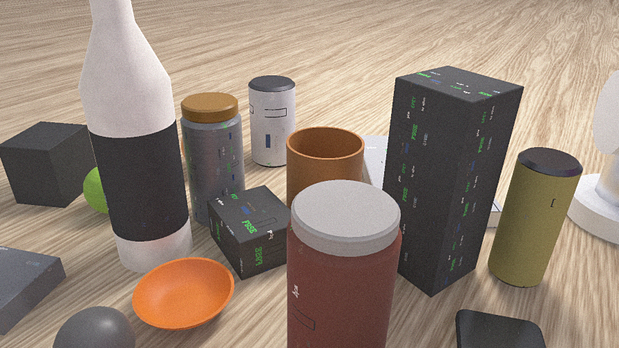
How far off is the box at (x=446, y=168) from whoever took this picture? Use cm. Use a full sentence.

The estimated depth of the box at (x=446, y=168) from the camera is 35.9 cm.

Compared with the jar at (x=341, y=265), is the bowl at (x=183, y=293) farther from the camera?

yes

How much extra depth does pixel (x=278, y=235) have over pixel (x=331, y=244)? Use cm. Use a full sentence.

Along the viewing axis, pixel (x=278, y=235) lies beyond pixel (x=331, y=244) by 17.4 cm.

I need the actual distance from the jar at (x=341, y=265) to the box at (x=446, y=168), not the on-screen one. Use cm. Use a full sentence.

From the jar at (x=341, y=265) to the box at (x=446, y=168) it is 14.7 cm.

Pixel (x=204, y=141) — depth? Use cm. Use a full sentence.

The camera is separated from pixel (x=204, y=141) by 44.9 cm.

Please identify which of pixel (x=158, y=220) and pixel (x=472, y=27) is nearest the camera. Use a full sentence.

When pixel (x=158, y=220) and pixel (x=472, y=27) are compared by distance to the camera, the closer is pixel (x=158, y=220).

Do you think pixel (x=442, y=256) or pixel (x=61, y=347) is closer to the camera? Use a full sentence.

Of pixel (x=442, y=256) and pixel (x=61, y=347), nearest the camera position is pixel (x=61, y=347).

